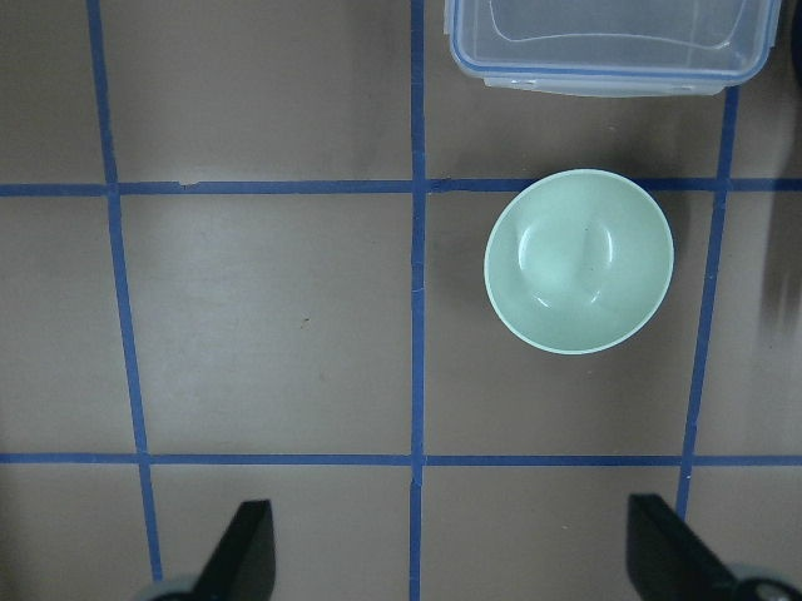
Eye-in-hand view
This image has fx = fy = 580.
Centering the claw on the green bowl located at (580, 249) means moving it 5 inches right and 3 inches up.
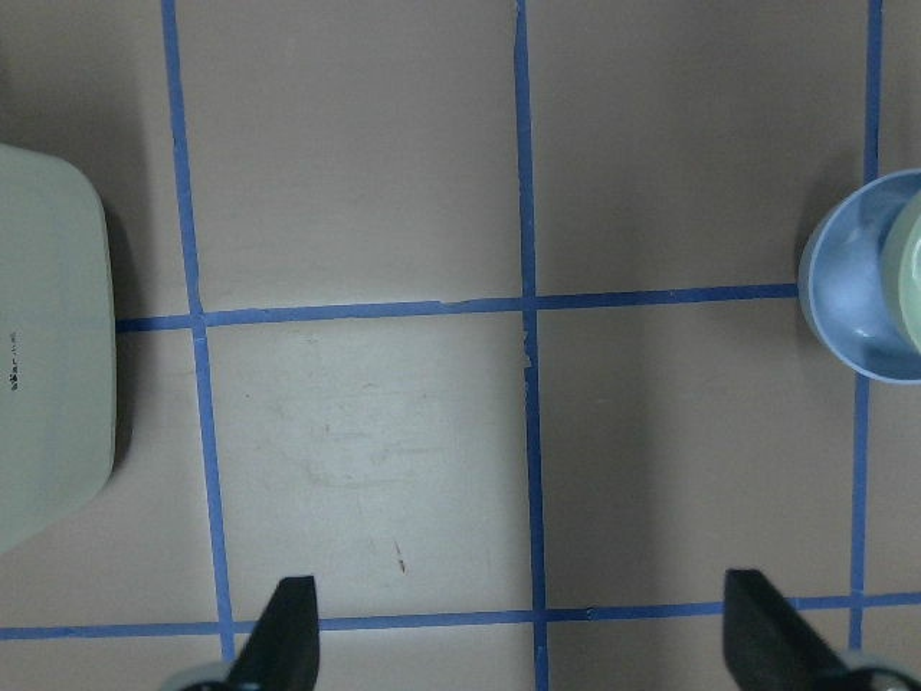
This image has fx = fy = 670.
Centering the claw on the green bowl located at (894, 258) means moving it 10 inches right and 3 inches up.
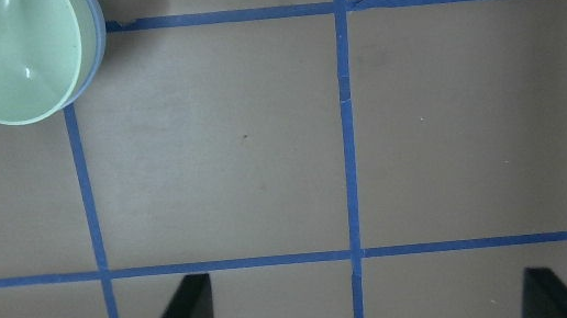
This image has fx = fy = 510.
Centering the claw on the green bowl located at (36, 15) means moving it 10 inches left and 4 inches up.
